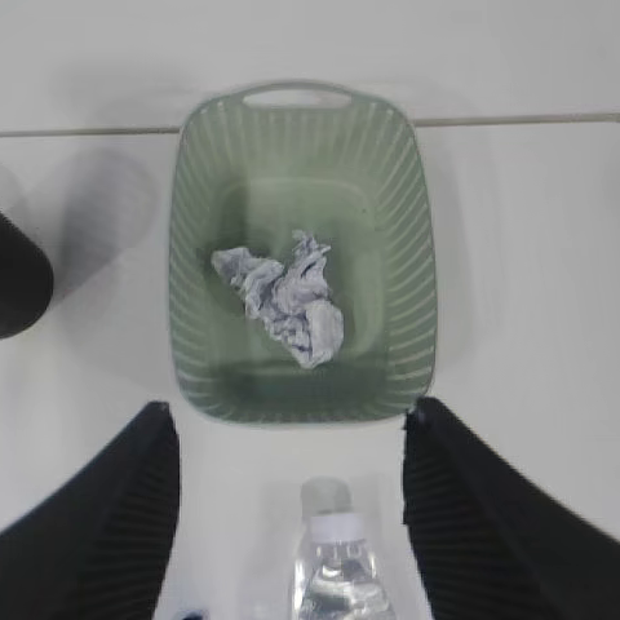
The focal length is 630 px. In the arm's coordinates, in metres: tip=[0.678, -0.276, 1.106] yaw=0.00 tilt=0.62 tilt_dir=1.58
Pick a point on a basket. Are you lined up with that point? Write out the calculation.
Basket: at (279, 160)
Going straight down, the gripper lands at: (284, 410)
Error right in the image ≈ -0.002 m
Error up in the image ≈ 0.183 m
Image right, in the arm's axes = (cos(yaw), sin(yaw)) = (cos(0.00), sin(0.00)) = (1.000, 0.000)
Image up, in the arm's axes = (-sin(yaw), cos(yaw)) = (0.000, 1.000)
Move = error right · image right + error up · image up = -0.002 · (1.000, 0.000) + 0.183 · (0.000, 1.000) = (-0.002, 0.183) m
Goal = tip + move = (0.678, -0.276) + (-0.002, 0.183) = (0.676, -0.093) m
Length of the move = √((-0.002)² + 0.183²) = 0.183 m
Lined up (within 0.02 m)? 0.183 ≥ 0.02, so no
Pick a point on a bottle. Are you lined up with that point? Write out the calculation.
Bottle: at (336, 587)
Going straight down, the gripper lands at: (284, 410)
Error right in the image ≈ 0.030 m
Error up in the image ≈ -0.100 m
Image right, in the arm's axes = (cos(yaw), sin(yaw)) = (cos(0.00), sin(0.00)) = (1.000, 0.000)
Image up, in the arm's axes = (-sin(yaw), cos(yaw)) = (0.000, 1.000)
Move = error right · image right + error up · image up = 0.030 · (1.000, 0.000) + (-0.100) · (0.000, 1.000) = (0.030, -0.100) m
Goal = tip + move = (0.678, -0.276) + (0.030, -0.100) = (0.708, -0.376) m
Length of the move = √(0.030² + (-0.100)²) = 0.104 m
Lined up (within 0.02 m)? 0.104 ≥ 0.02, so no
